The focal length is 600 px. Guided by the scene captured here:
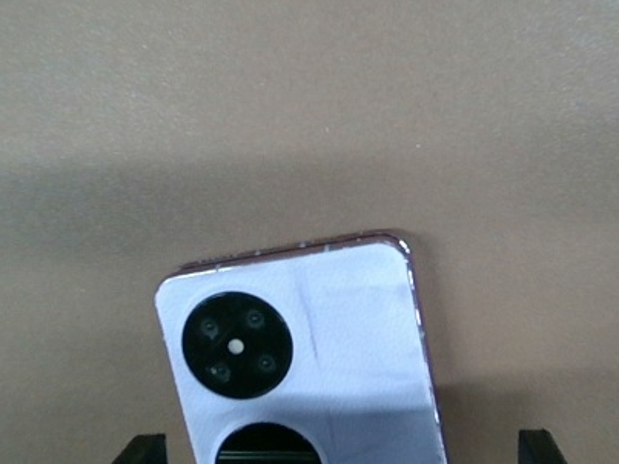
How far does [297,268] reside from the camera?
0.155m

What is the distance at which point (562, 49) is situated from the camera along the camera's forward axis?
6.09 inches

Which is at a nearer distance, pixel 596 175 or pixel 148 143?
pixel 596 175

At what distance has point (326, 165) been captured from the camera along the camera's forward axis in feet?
0.567

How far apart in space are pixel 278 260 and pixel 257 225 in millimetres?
25

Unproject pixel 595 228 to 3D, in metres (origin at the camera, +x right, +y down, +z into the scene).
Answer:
(0.082, -0.001, 0.161)

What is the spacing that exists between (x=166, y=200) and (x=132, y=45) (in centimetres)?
4.6

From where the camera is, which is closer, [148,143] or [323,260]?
[323,260]

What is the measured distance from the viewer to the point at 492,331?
173 millimetres

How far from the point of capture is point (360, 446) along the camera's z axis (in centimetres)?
16.1

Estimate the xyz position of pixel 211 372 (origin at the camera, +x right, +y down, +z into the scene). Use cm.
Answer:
(-2.6, 3.8, 16.4)

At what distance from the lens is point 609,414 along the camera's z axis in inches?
6.71

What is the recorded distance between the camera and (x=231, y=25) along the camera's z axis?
17.0 cm

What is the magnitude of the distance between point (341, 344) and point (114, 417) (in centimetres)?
8.9

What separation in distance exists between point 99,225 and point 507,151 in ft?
0.407

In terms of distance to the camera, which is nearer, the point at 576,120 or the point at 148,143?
the point at 576,120

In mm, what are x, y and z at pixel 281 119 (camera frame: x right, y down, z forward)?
(-8, -32, 173)

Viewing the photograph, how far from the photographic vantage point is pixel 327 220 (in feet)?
0.576

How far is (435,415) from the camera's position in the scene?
15.6cm

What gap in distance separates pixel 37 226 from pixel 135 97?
0.052 meters

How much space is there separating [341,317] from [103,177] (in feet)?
0.280
